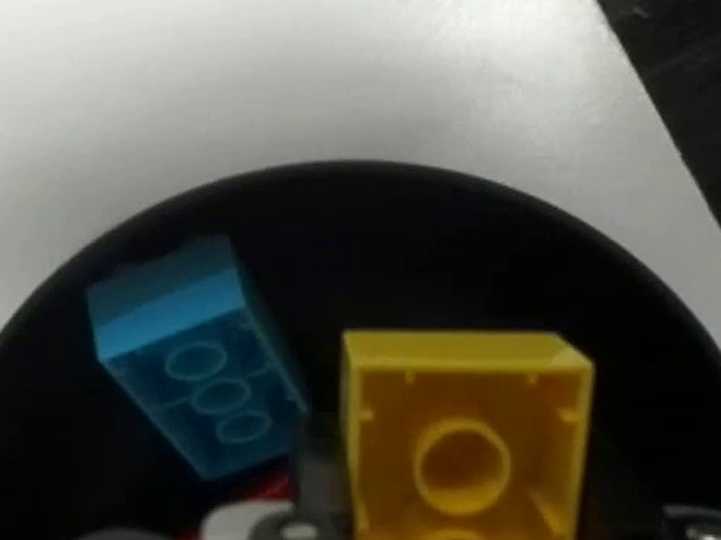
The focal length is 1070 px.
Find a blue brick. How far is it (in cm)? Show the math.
Location: (195, 358)
Opposite edges: (128, 398), (267, 333)
Apparent span = √((267 - 128)² + (398 - 333)²) = 153 px
Actual span ≈ 3.3 cm
Depth = focal length × actual span / apparent span = 1070 × 3.3 / 153 = 23.1 cm
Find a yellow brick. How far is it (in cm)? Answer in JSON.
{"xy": [459, 518], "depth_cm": 15.7}
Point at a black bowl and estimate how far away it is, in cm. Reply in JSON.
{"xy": [475, 243], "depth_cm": 21.4}
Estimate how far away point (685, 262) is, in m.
0.259
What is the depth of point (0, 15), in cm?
25.5
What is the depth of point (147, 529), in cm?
27.6
